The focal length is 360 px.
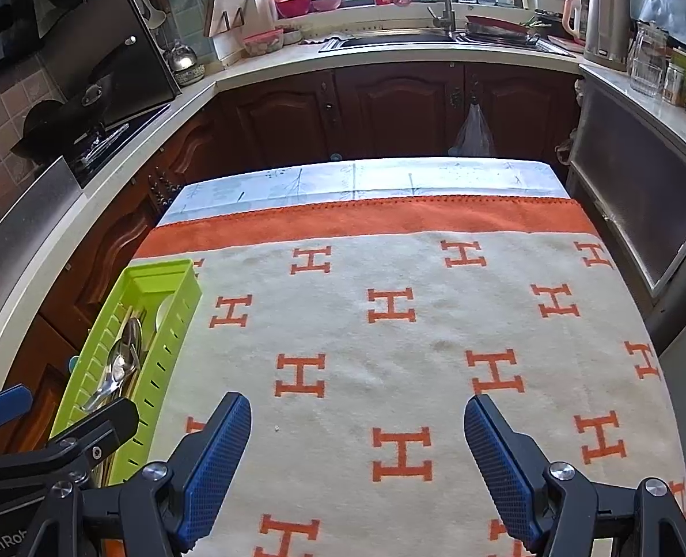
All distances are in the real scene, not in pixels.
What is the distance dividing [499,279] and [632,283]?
57.2 centimetres

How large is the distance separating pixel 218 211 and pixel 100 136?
54.8 centimetres

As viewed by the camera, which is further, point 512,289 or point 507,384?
point 512,289

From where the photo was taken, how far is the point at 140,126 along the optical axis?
71.3 cm

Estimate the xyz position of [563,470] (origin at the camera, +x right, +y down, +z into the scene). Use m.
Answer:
(0.055, 0.047, 0.066)

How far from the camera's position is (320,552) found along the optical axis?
200 mm

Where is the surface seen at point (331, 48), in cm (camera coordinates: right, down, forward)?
(-4.3, -72.3, 93.2)

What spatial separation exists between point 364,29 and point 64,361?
1468 millimetres

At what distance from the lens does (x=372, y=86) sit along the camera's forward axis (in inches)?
35.15

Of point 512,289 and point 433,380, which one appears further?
point 512,289

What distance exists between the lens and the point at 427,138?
999 millimetres

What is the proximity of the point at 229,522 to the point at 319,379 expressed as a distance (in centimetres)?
15.1

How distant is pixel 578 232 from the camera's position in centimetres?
37.9

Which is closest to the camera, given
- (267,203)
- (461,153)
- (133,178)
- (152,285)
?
(152,285)

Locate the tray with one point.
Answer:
[168, 285]

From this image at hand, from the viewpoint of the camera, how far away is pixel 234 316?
371 mm

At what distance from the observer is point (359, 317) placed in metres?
0.344

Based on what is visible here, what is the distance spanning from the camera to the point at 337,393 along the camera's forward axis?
29.3cm
